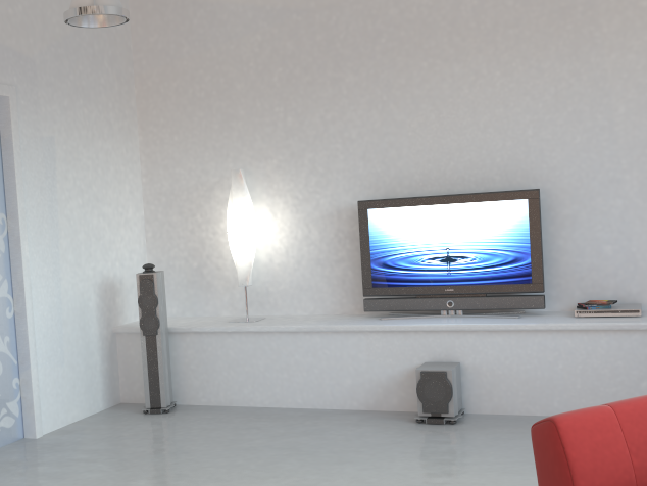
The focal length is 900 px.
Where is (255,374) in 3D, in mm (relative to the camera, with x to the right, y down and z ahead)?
(-535, 1032, 7089)

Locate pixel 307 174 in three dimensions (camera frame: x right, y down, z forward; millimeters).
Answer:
(-134, -568, 7485)

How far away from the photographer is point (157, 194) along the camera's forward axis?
313 inches

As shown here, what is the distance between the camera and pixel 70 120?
702 centimetres

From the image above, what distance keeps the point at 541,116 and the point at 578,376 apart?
193cm

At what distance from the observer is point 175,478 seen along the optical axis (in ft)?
17.3

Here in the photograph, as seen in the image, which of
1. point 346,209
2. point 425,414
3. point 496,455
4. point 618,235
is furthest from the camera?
point 346,209

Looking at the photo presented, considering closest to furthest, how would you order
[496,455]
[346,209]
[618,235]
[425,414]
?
[496,455] → [425,414] → [618,235] → [346,209]

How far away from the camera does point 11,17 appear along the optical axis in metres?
6.39

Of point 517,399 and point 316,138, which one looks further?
point 316,138

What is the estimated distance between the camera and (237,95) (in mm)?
7653

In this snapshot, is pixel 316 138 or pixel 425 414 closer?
pixel 425 414

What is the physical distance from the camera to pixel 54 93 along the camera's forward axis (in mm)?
6837

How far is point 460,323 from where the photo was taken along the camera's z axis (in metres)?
6.54

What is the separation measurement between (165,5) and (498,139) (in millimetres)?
3098

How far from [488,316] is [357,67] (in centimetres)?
222

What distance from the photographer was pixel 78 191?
23.2 ft

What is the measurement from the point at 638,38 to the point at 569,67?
1.60 feet

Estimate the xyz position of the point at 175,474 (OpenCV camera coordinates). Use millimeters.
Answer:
(-890, 1387, 5357)

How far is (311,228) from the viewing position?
7.50 m

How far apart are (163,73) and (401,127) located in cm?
219

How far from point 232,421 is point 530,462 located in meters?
2.31

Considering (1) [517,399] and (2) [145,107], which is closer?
(1) [517,399]
